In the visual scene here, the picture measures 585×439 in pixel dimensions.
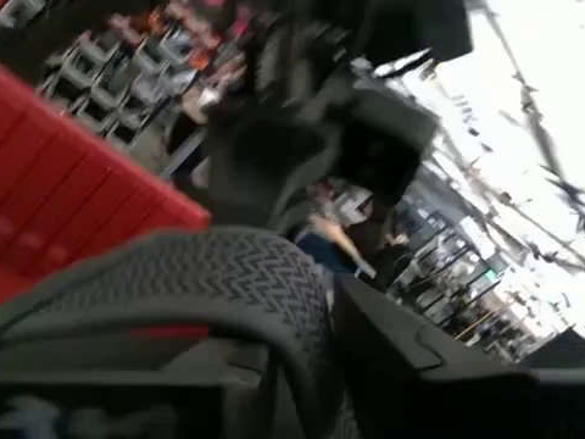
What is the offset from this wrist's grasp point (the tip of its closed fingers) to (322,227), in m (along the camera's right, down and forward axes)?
(0.220, 0.043, 2.959)

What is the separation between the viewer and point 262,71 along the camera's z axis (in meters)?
0.170

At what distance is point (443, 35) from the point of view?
8.53 inches

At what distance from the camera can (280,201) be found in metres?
0.170

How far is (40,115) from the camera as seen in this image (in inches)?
14.38

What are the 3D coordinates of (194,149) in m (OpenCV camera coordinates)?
(-0.684, -0.485, 2.702)

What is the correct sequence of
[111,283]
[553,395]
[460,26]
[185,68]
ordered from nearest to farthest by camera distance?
1. [553,395]
2. [111,283]
3. [460,26]
4. [185,68]

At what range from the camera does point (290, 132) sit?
17.1cm

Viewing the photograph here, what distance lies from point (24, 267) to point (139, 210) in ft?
0.506

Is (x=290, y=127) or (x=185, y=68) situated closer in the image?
(x=290, y=127)

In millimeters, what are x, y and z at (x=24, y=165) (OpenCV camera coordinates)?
(-274, -55, 384)

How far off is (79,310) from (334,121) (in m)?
0.163

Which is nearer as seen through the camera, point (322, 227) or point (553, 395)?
point (553, 395)

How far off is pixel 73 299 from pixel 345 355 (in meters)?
0.060

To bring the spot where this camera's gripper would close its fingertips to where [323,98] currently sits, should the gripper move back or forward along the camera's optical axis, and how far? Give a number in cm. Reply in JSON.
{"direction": "forward", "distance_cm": 7.8}

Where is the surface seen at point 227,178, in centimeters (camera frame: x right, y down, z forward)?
(-2.9, -1.8, 17.1)

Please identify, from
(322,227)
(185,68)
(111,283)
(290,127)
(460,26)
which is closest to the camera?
(111,283)

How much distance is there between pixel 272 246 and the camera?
95mm

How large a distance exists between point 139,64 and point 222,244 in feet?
7.499

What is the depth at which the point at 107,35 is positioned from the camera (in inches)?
76.84

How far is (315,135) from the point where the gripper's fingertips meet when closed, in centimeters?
8.4

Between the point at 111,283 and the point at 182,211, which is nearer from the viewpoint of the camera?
the point at 111,283

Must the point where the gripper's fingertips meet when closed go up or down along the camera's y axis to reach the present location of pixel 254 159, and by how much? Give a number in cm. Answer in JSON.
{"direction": "up", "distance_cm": 4.7}

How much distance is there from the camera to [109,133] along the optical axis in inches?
86.97

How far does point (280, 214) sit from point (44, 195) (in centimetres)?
35.4

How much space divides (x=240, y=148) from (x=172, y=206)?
0.308 metres

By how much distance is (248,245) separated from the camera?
93 mm
